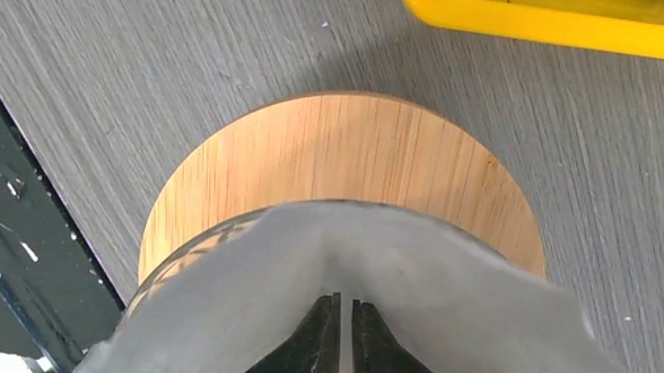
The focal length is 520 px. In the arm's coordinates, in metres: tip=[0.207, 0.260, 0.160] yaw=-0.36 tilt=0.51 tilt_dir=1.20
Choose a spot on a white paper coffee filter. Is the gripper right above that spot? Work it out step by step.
White paper coffee filter: pixel (456, 289)
Where the gripper would land: (346, 187)
Error right in the image ≈ 0.031 m
Error up in the image ≈ 0.011 m (measured in the arm's xy plane; from this camera angle, the point appears below the landing spot)
Image right, in the arm's axes = (cos(yaw), sin(yaw)) = (cos(-0.36), sin(-0.36)) = (0.936, -0.352)
Image up, in the arm's axes = (-sin(yaw), cos(yaw)) = (0.352, 0.936)
Move = error right * image right + error up * image up = 0.031 * (0.936, -0.352) + 0.011 * (0.352, 0.936) = (0.033, -0.001) m
Target = tip + move = (0.207, 0.260) + (0.033, -0.001) = (0.240, 0.259) m
Length of the move = sqrt(0.033^2 + (-0.001)^2) = 0.033 m
Lined up (within 0.02 m)? 0.033 >= 0.02, so no
